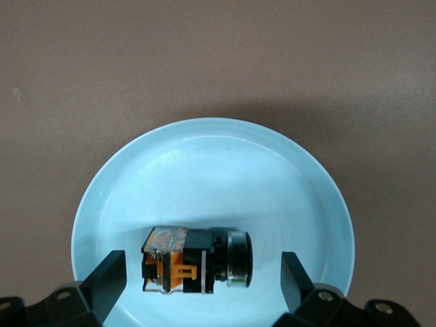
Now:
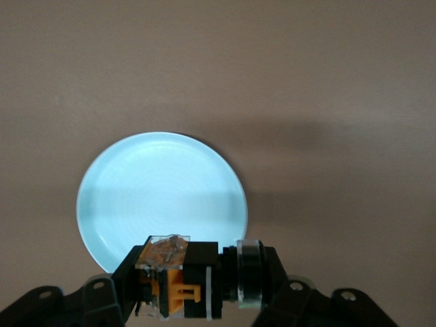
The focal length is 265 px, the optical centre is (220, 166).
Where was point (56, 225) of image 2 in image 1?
[48, 293]
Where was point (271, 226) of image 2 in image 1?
[388, 250]
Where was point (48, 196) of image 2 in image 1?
[29, 250]
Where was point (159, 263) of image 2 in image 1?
moved
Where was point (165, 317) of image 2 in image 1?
moved
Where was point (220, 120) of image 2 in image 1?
[287, 88]
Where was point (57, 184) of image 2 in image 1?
[40, 229]
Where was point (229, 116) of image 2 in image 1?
[302, 79]
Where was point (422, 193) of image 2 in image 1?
out of view
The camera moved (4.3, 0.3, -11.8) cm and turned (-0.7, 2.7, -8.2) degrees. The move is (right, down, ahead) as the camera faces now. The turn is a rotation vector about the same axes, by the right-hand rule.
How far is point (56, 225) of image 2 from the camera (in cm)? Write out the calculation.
Match in image 1: (48, 293)
Lens distortion: small
Without the rotation = (48, 293) rotated by (0.7, -2.7, 8.2) degrees = (14, 266)
Disparity in x = 14 - 56 = -42 px
Pixels from centre = 14 - 220 = -206 px
Depth = (focal length * move right - pixels from centre * move ahead) / disparity = (265 * 4.3 - (-206) * (-11.8)) / (-42) = (1139.5 - 2430.8) / (-42) = -1291.3 / (-42) = 30.7 cm
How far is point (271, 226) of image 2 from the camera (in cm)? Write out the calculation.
Match in image 1: (388, 250)
Lens distortion: small
Without the rotation = (388, 250) rotated by (0.7, -2.7, 8.2) degrees = (357, 266)
Disparity in x = 357 - 271 = 86 px
Pixels from centre = 357 - 220 = 137 px
Depth = (focal length * move right - pixels from centre * move ahead) / disparity = (265 * 4.3 - 137 * (-11.8)) / 86 = (1139.5 - (-1616.6)) / 86 = 2756.1 / 86 = 32.0 cm
